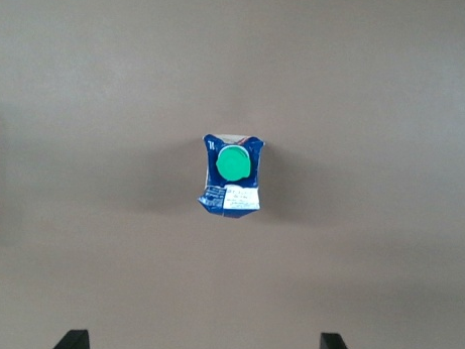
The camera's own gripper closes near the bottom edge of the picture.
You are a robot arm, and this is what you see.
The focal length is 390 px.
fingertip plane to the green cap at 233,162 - 21.9 centimeters
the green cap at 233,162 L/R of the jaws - right
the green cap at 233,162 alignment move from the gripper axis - 1.2 centimeters right and 7.1 centimeters up
